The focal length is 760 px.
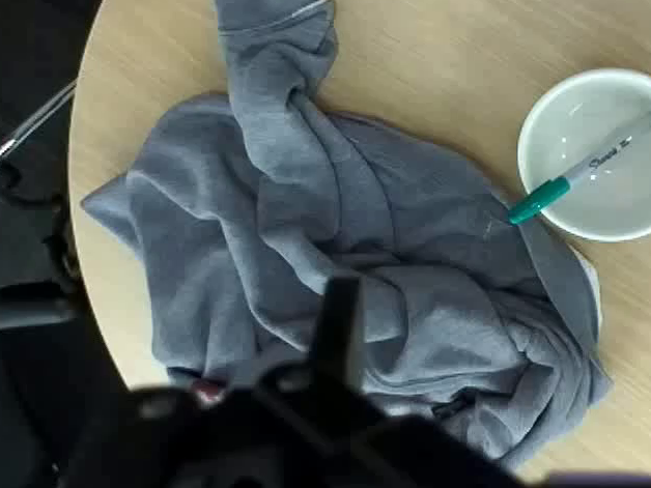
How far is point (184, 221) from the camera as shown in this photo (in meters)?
0.691

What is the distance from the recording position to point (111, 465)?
10.1 centimetres

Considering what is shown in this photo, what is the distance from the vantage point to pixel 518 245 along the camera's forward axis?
621 millimetres

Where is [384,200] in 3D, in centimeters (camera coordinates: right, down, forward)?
(5.2, -3.8, 66.0)

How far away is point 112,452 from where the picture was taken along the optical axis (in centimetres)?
10.3

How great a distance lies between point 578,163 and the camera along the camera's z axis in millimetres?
539

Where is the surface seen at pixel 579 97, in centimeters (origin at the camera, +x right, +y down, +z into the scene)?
(18.9, -10.9, 54.5)

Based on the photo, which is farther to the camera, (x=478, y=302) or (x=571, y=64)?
(x=478, y=302)

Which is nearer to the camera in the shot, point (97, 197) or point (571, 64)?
point (571, 64)

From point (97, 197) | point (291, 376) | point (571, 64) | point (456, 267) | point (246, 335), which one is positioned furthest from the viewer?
point (97, 197)

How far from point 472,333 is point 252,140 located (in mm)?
236

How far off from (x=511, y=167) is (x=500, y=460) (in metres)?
0.256

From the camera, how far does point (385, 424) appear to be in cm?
9.8

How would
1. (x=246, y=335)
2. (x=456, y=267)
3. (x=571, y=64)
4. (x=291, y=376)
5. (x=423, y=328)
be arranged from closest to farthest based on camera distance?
1. (x=291, y=376)
2. (x=571, y=64)
3. (x=423, y=328)
4. (x=456, y=267)
5. (x=246, y=335)

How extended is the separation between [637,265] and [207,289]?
14.58 inches

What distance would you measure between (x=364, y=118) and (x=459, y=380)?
23.6 cm

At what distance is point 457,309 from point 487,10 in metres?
0.238

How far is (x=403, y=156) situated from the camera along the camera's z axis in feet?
2.090

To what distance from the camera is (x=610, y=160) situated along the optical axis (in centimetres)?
56.2

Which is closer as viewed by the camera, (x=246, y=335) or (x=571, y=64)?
(x=571, y=64)

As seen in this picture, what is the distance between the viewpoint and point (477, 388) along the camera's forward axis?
63.8cm

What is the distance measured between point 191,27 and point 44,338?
2.702 ft

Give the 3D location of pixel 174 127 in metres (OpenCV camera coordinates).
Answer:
(-0.128, -0.101, 0.677)
